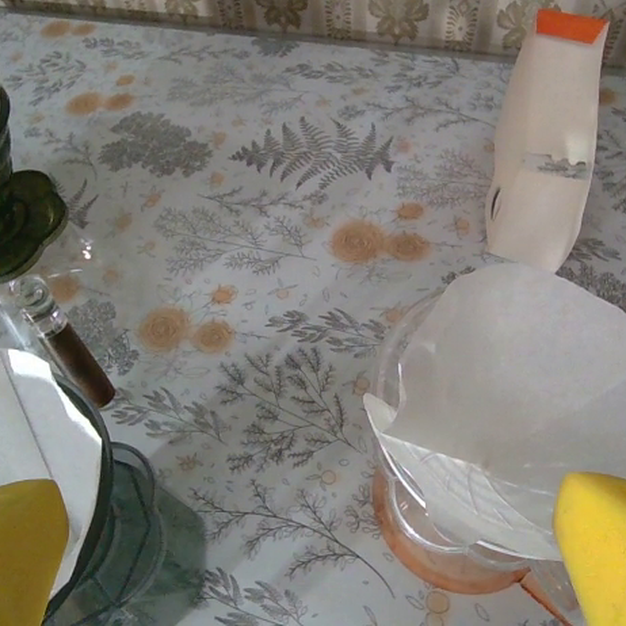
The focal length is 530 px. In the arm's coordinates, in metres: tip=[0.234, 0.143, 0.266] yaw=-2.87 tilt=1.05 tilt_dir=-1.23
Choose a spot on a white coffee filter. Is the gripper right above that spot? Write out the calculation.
White coffee filter: at (550, 384)
Spot straight below the gripper: (357, 613)
Error right in the image ~ 0.088 m
Error up in the image ~ 0.070 m
Image right, in the arm's axes = (cos(yaw), sin(yaw)) = (cos(-2.87), sin(-2.87)) = (-0.963, -0.268)
Image up, in the arm's axes = (-sin(yaw), cos(yaw)) = (0.268, -0.963)
Move = error right * image right + error up * image up = 0.088 * (-0.963, -0.268) + 0.070 * (0.268, -0.963) = (-0.066, -0.091) m
Goal = tip + move = (0.234, 0.143) + (-0.066, -0.091) = (0.168, 0.052) m
Distance to move = sqrt((-0.066)**2 + (-0.091)**2) = 0.112 m
Lined up (within 0.02 m)? 0.112 >= 0.02, so no
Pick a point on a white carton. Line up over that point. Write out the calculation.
White carton: at (550, 138)
Spot straight below the gripper: (357, 613)
Error right in the image ~ 0.148 m
Error up in the image ~ 0.261 m
Image right, in the arm's axes = (cos(yaw), sin(yaw)) = (cos(-2.87), sin(-2.87)) = (-0.963, -0.268)
Image up, in the arm's axes = (-sin(yaw), cos(yaw)) = (0.268, -0.963)
Move = error right * image right + error up * image up = 0.148 * (-0.963, -0.268) + 0.261 * (0.268, -0.963) = (-0.073, -0.291) m
Goal = tip + move = (0.234, 0.143) + (-0.073, -0.291) = (0.161, -0.148) m
Distance to move = sqrt((-0.073)**2 + (-0.291)**2) = 0.300 m
Lined up already (within 0.02 m)? 0.300 >= 0.02, so no
